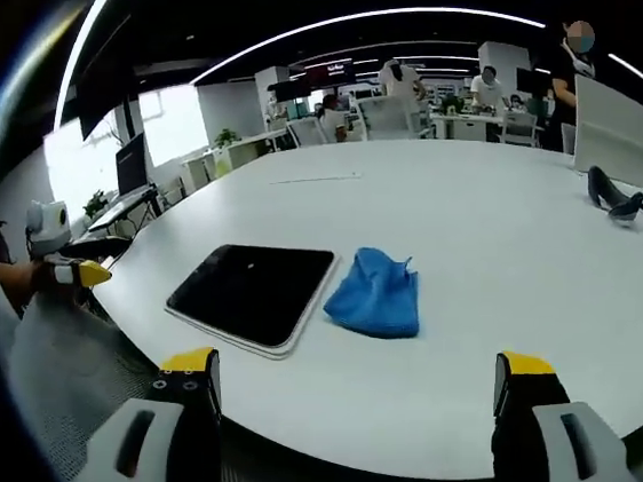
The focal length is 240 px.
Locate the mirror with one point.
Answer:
(254, 293)

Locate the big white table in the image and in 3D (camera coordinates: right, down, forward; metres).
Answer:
[515,267], at (0.238, 0.031, 0.225)

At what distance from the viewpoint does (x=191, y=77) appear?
422.1 cm

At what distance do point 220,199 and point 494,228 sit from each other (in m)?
0.75

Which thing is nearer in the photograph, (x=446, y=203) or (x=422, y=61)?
(x=446, y=203)

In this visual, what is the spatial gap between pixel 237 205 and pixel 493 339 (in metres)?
0.64

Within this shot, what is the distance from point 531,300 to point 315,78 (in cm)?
315.2

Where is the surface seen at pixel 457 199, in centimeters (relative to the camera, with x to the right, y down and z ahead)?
(26.3, -8.3, 41.3)

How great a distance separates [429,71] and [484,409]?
769.6 cm

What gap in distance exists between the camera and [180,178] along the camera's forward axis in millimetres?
4493

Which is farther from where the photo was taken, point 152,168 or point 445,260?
point 152,168

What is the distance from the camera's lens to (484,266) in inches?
9.59

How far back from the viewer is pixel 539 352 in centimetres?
12.9

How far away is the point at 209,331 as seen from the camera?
0.25 metres

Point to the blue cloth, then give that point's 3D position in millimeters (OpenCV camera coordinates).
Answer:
(375, 294), at (51, 51, 222)

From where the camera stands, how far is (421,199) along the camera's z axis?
43.8 cm

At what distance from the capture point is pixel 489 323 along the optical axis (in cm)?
17.7

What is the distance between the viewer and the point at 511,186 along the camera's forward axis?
43.5cm

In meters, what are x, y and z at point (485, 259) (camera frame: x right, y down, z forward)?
(0.207, 0.022, 0.253)
